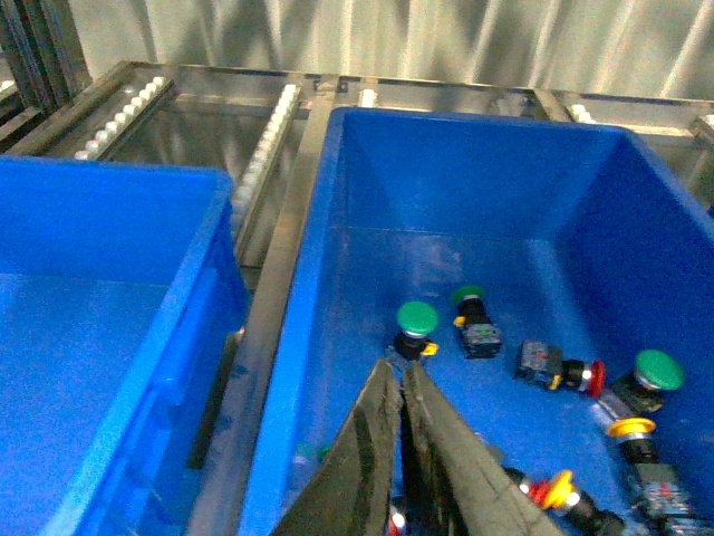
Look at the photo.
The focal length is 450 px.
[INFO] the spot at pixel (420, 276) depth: 563 mm.
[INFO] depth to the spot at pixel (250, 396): 366 mm.
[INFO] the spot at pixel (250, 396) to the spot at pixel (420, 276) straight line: 276 mm.
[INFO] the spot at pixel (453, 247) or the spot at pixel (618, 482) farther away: The spot at pixel (453, 247).
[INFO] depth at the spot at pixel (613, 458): 386 mm.
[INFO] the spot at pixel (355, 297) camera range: 531 mm.
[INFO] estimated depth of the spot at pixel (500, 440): 399 mm.
